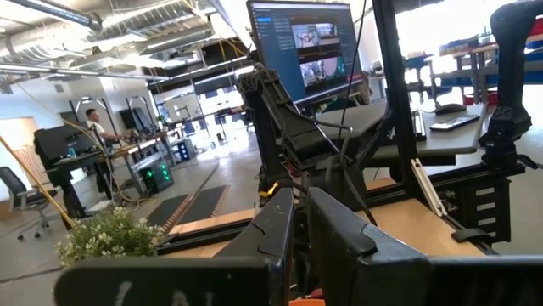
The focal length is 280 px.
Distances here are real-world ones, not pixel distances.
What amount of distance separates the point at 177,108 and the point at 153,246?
18.469 ft

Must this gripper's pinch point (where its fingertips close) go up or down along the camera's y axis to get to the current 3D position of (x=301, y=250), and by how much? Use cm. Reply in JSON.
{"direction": "down", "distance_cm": 14.4}

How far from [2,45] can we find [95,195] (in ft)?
8.606

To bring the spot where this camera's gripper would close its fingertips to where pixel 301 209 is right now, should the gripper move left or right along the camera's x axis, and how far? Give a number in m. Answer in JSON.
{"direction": "right", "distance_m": 0.038}

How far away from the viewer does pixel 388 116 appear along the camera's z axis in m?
0.686

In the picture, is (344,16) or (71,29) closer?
(344,16)

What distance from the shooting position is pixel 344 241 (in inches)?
2.52

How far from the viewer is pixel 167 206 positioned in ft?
12.569

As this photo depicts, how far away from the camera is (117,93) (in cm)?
560.7

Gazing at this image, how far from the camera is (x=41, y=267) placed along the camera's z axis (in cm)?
296.8

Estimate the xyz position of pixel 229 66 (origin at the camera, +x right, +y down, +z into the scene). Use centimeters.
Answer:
(-94.1, -189.4, 582.9)

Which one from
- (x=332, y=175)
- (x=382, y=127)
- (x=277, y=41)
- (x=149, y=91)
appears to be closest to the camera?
(x=332, y=175)

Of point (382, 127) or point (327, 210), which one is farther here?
point (382, 127)

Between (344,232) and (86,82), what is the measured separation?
22.017 feet

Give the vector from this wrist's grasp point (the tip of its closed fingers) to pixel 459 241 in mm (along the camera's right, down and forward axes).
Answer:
(347, 146, 412)

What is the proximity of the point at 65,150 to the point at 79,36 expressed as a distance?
1.776 metres

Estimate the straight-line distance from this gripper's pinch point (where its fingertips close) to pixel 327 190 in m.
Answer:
0.316

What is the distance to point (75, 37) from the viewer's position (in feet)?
13.531

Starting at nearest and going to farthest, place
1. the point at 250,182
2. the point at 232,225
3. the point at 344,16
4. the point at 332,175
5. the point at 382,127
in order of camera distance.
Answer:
the point at 332,175
the point at 382,127
the point at 232,225
the point at 344,16
the point at 250,182

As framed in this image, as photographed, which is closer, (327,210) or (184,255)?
(327,210)

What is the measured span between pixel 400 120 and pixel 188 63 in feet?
19.724

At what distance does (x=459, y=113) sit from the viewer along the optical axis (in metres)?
1.121

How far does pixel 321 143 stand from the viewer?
0.485 m

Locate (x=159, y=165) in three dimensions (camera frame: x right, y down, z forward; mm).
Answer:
(-2019, 167, 4815)

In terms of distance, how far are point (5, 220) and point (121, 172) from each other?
2093 millimetres

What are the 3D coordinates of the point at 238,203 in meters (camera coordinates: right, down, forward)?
(-0.418, 0.571, 3.289)

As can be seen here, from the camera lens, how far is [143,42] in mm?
5087
